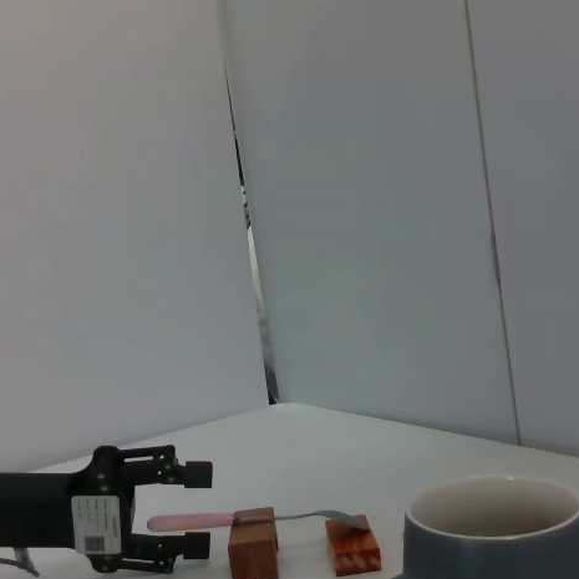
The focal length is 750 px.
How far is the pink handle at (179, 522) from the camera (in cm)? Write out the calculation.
True size: about 6.3 cm
Endpoints: (147, 524), (232, 519)
Size in the image = sqrt((232 - 147)^2 + (524 - 519)^2) = 85 px
Distance = focal length * true size / size in the image = 750 * 6.3 / 85 = 55.6 cm
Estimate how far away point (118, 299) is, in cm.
92.9
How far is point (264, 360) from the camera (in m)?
1.045
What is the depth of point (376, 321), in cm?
85.9
